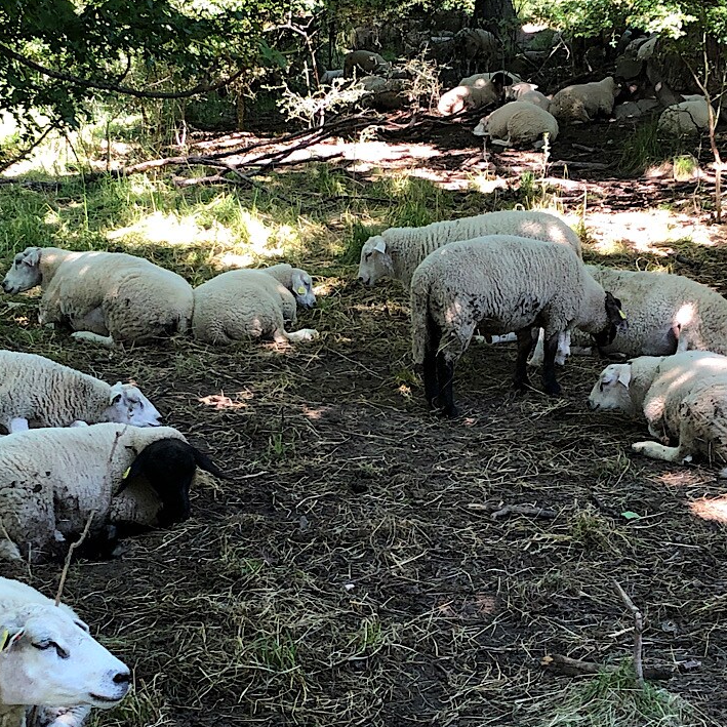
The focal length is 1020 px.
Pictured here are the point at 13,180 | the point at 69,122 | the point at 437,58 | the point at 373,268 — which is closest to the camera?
the point at 69,122

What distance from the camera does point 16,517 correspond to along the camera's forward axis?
4.68 m

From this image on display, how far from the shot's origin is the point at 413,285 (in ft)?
22.0

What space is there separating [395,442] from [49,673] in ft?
11.0

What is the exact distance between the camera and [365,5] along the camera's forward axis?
10.0m

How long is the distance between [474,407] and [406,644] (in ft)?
9.28

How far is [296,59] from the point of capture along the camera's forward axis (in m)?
11.9

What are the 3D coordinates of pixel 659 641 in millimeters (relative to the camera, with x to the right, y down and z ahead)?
(1186, 1112, 4059)

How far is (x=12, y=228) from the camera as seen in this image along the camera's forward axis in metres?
9.94

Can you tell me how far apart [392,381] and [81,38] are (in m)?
3.81

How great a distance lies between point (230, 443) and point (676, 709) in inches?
127

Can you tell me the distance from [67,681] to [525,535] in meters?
2.57

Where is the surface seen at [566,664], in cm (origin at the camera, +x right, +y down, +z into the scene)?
(78, 115, 386)

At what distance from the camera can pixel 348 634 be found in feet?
13.4

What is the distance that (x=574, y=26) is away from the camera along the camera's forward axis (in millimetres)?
11405

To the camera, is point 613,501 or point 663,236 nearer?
point 613,501

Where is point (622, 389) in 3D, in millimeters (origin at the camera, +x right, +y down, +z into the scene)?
(1624, 162, 6415)

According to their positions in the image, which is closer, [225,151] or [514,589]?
[514,589]

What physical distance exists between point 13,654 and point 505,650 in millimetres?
1930

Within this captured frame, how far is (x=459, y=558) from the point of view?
15.6 feet

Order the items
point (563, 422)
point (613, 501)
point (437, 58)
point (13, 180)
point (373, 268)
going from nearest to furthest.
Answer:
point (613, 501) → point (563, 422) → point (373, 268) → point (13, 180) → point (437, 58)

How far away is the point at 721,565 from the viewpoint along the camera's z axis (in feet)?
15.2

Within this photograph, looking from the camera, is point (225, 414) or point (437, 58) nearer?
point (225, 414)
